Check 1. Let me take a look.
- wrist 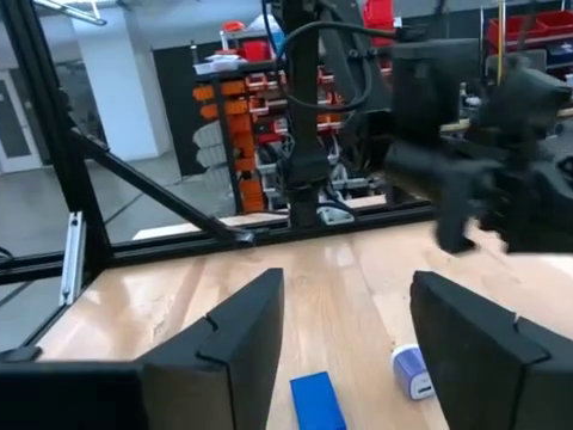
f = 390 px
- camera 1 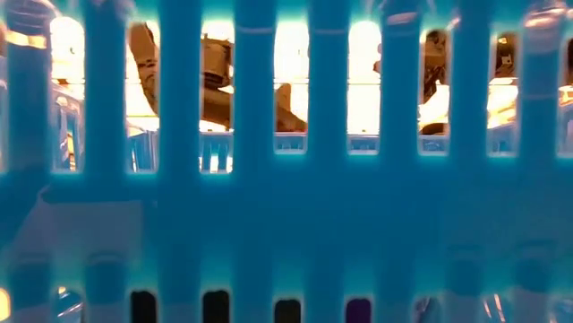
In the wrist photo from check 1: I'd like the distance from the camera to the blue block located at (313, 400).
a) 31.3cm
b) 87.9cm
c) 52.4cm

a

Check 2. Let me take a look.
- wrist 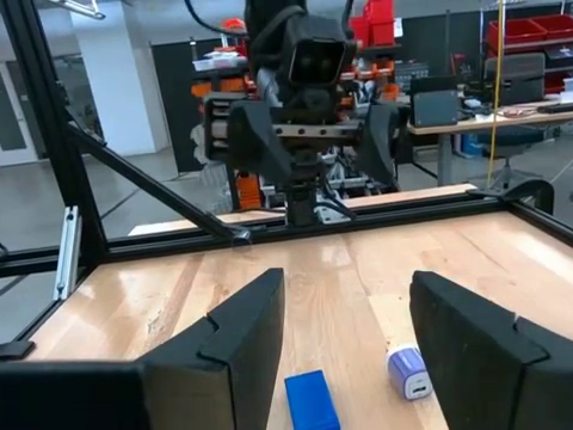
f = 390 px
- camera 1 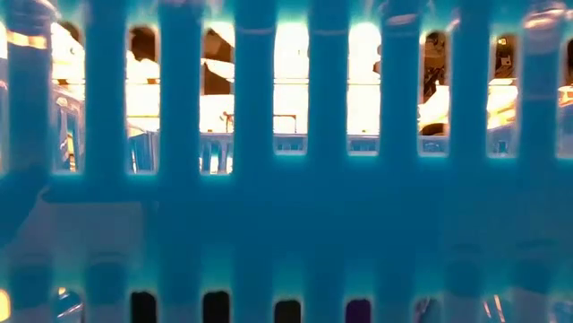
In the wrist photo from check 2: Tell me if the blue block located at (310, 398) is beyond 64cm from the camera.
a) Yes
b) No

b

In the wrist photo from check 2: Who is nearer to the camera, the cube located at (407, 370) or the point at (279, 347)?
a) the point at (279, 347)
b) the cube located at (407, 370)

a

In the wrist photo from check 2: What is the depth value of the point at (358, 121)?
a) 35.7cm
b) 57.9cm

a

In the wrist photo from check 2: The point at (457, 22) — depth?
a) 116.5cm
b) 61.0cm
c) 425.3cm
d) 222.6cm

c

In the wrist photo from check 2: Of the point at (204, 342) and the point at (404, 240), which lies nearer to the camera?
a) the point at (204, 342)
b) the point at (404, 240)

a

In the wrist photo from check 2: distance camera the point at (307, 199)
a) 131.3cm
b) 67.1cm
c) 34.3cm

b

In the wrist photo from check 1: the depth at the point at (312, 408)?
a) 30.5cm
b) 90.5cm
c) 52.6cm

a

